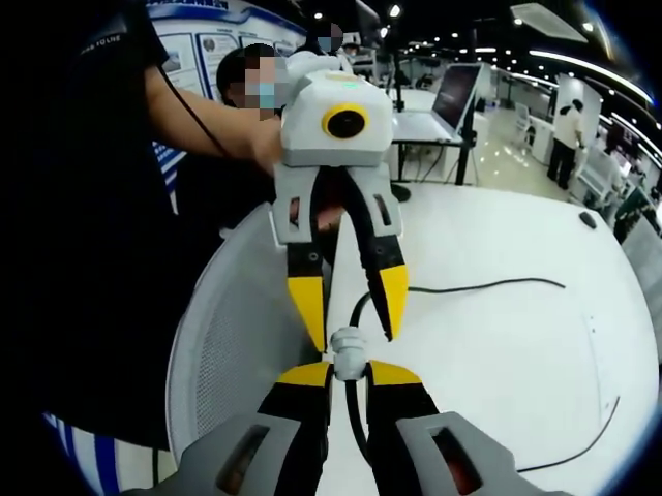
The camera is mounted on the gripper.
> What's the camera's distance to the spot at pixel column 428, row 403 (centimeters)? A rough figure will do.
6cm
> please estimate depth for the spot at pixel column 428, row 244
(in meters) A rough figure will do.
0.43m
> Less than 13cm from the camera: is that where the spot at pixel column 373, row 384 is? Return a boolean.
true
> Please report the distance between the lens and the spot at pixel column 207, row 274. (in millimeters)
245mm
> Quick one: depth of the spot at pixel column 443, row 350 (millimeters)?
286mm
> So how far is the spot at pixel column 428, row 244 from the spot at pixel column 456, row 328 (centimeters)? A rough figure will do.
19cm
